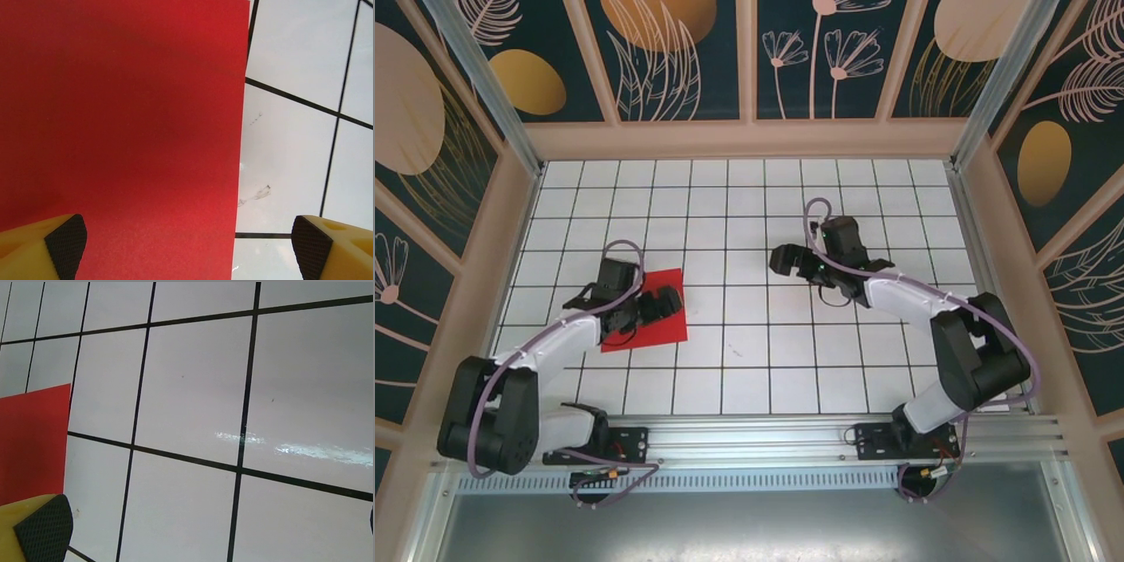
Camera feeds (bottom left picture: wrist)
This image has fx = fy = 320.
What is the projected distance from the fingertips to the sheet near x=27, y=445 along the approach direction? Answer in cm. 21.9 centimeters
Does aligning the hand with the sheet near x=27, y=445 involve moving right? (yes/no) no
